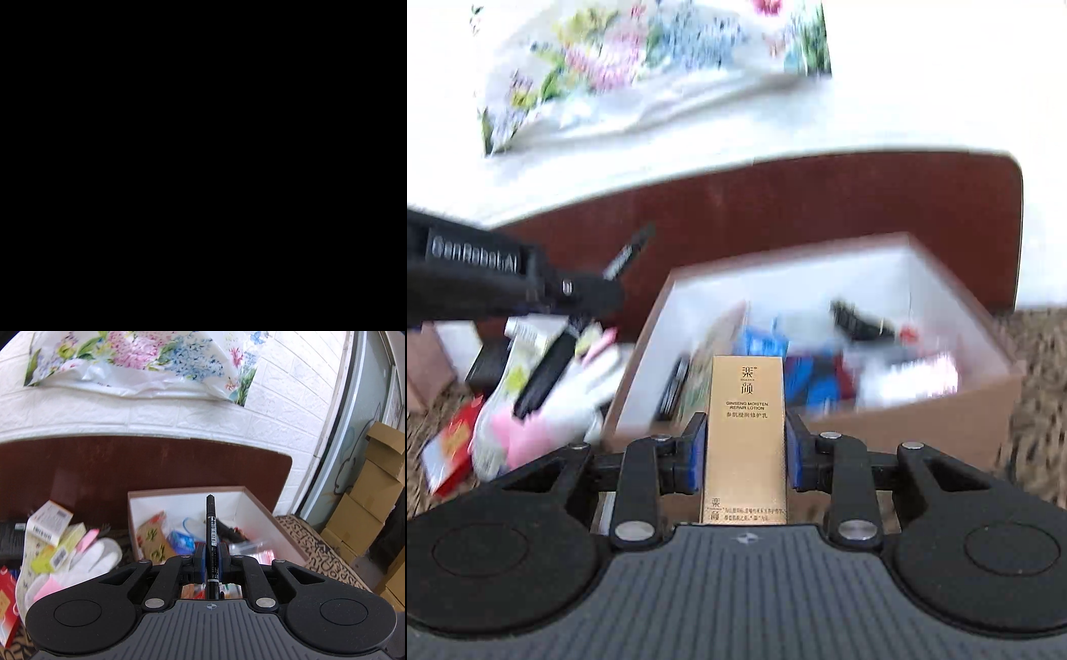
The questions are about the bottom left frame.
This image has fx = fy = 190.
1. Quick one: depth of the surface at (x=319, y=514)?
1018 mm.
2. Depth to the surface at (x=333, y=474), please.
844 mm.
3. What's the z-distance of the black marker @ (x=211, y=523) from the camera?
158 mm.
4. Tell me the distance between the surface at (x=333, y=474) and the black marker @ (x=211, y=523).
965 mm.
